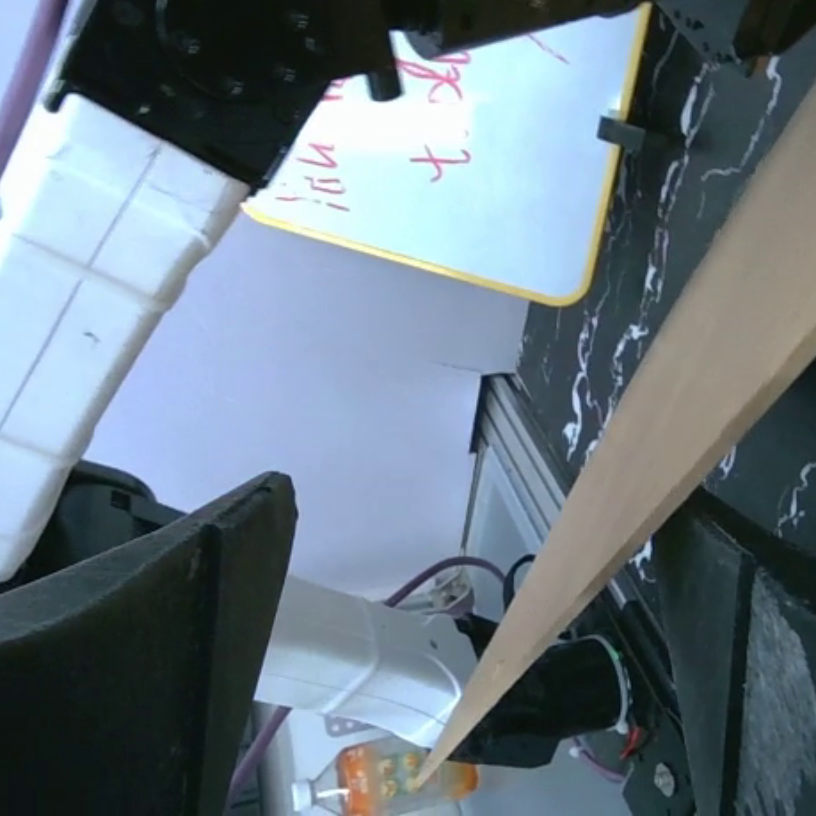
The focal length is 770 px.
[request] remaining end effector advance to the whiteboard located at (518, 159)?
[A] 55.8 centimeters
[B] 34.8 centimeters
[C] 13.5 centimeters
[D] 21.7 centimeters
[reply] [B]
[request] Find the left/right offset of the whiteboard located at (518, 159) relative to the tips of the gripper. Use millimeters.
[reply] Right: 19 millimeters.
